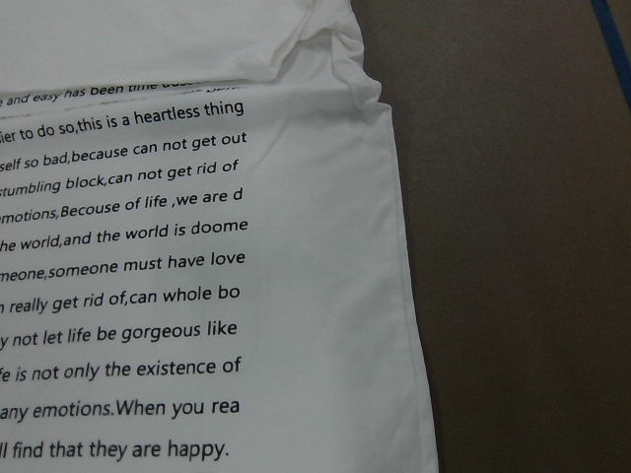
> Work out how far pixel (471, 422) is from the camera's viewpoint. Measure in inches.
The distance from the camera to pixel (471, 422) is 9.4 in.
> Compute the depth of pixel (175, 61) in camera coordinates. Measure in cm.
Pixel (175, 61) appears at a camera distance of 35.7 cm.
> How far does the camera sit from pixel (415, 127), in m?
Looking through the camera, pixel (415, 127) is about 0.304 m away.
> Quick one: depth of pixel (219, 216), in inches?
The range from the camera to pixel (219, 216) is 12.0 in.
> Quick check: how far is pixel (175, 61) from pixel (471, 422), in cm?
Between pixel (175, 61) and pixel (471, 422), the distance is 32.5 cm.
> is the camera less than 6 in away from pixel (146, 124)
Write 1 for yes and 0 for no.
0
